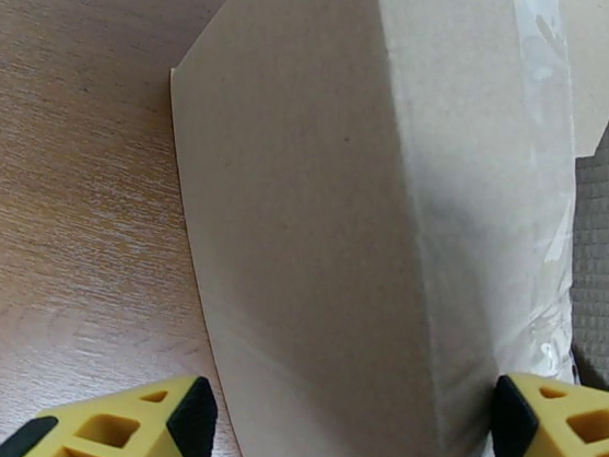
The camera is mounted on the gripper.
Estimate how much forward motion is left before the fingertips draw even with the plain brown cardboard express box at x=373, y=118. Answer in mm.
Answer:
24 mm
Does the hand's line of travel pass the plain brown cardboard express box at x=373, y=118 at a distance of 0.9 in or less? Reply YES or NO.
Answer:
NO
